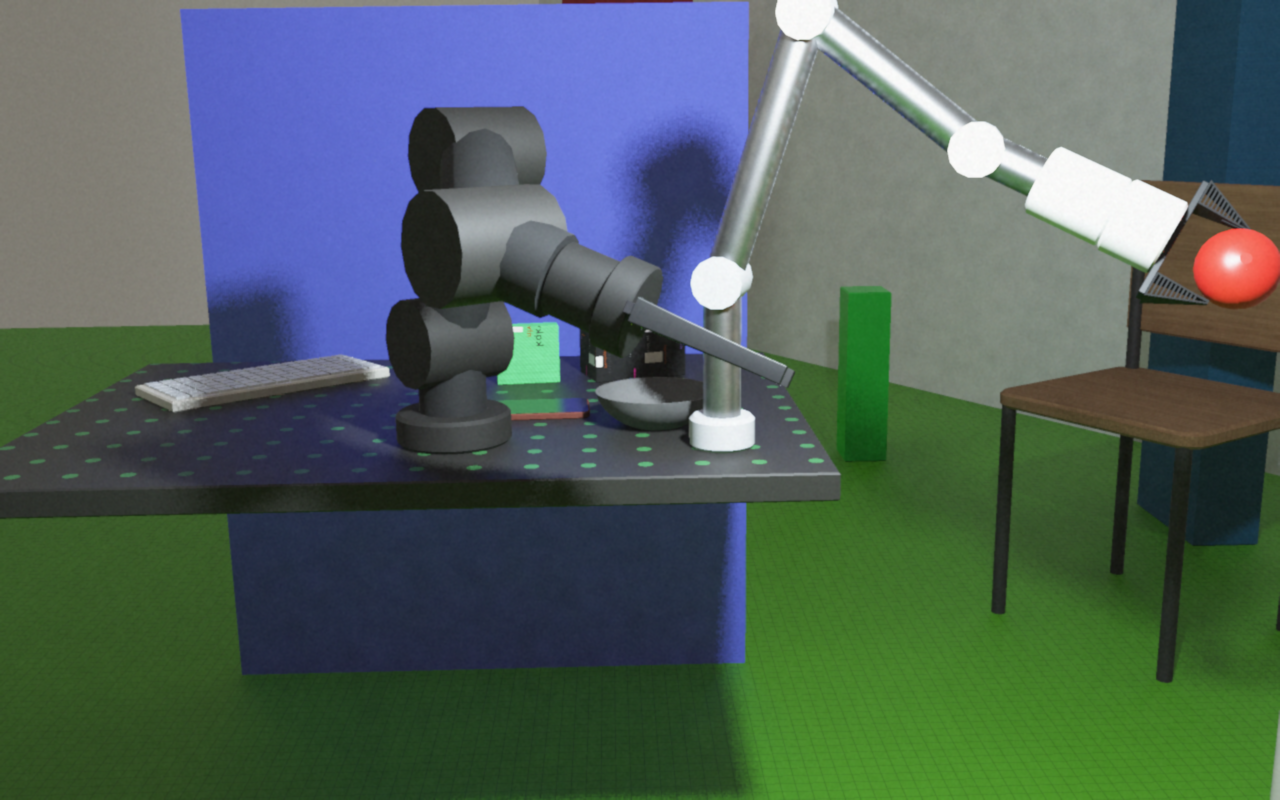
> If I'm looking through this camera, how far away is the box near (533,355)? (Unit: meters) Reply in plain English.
1.68 m or so.
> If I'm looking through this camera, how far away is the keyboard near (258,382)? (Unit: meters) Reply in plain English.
1.65 m or so.
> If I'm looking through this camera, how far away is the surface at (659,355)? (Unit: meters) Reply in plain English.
1.71 m or so.
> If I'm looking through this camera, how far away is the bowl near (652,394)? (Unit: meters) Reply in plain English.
1.51 m or so.
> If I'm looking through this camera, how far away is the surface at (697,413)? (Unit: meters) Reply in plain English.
1.36 m or so.
